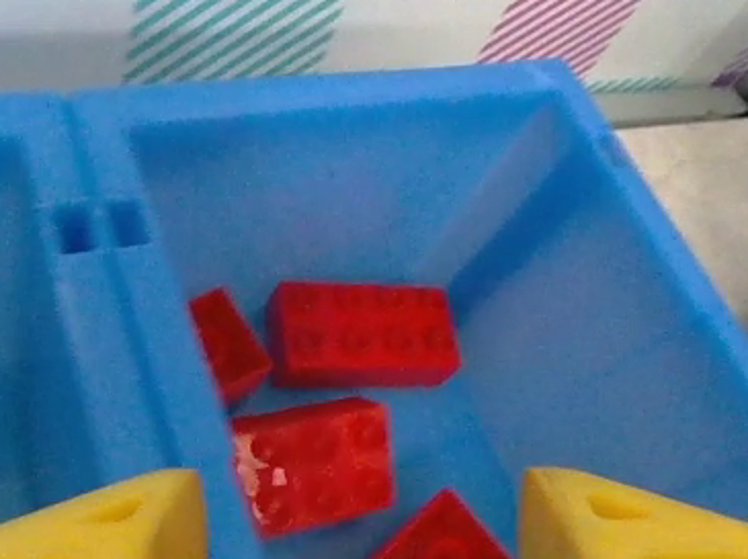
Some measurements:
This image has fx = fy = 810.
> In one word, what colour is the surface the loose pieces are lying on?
Blue
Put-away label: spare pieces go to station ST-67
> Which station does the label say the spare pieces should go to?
Station ST-67
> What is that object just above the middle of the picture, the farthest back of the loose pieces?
A red studded toy brick
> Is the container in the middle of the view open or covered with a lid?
Open, no lid
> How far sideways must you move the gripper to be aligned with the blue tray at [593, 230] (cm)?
right 7.0 cm
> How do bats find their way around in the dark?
Many bats use echolocation, making calls and listening for the echoes.
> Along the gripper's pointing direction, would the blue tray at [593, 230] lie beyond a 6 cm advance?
yes
